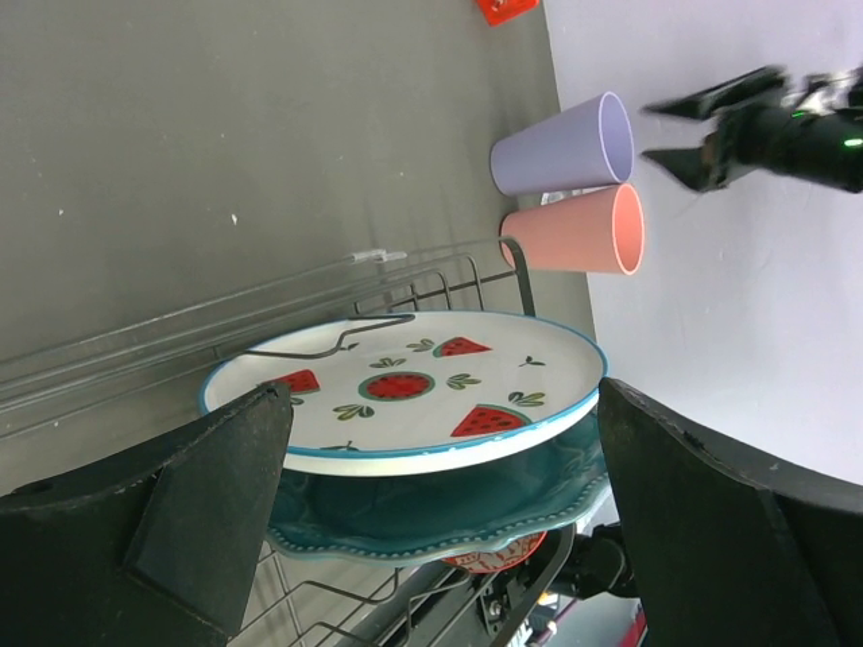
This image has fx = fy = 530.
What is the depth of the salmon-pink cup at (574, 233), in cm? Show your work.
Actual span ≈ 7.2 cm
Edge pixels: (566, 199), (584, 271)
Span in pixels = √((584 - 566)² + (271 - 199)²) = 74 px
Distance from the camera = focal length × actual span / span in pixels = 530 × 7.2 / 74 = 51.6 cm
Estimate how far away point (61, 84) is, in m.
0.259
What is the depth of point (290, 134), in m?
0.364
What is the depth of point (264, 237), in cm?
34.4
